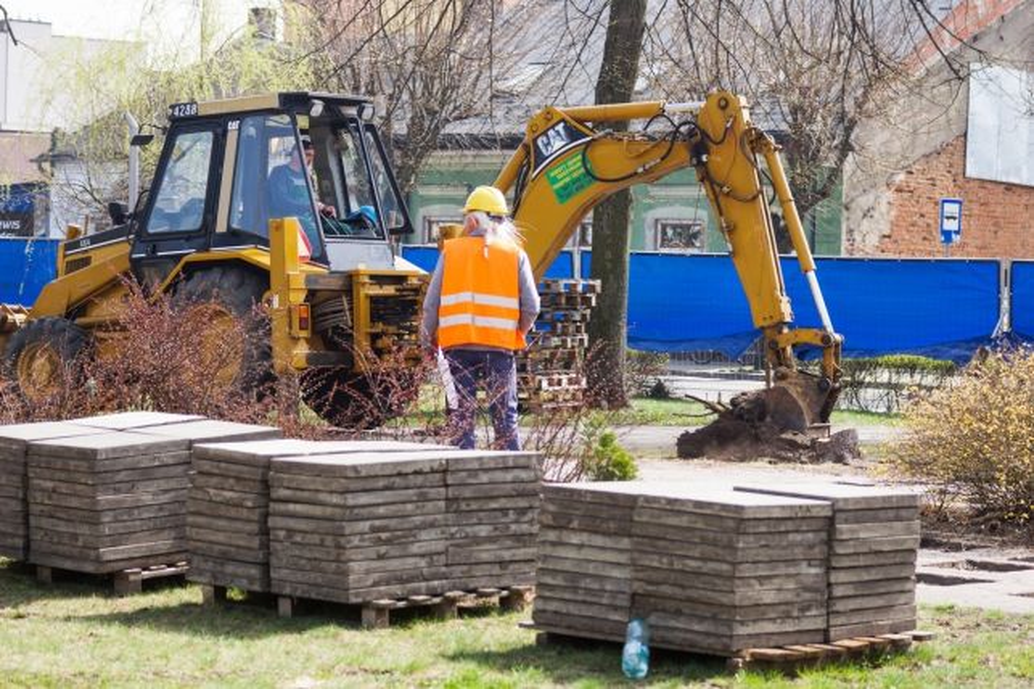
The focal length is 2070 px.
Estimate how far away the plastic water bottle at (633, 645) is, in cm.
832.8
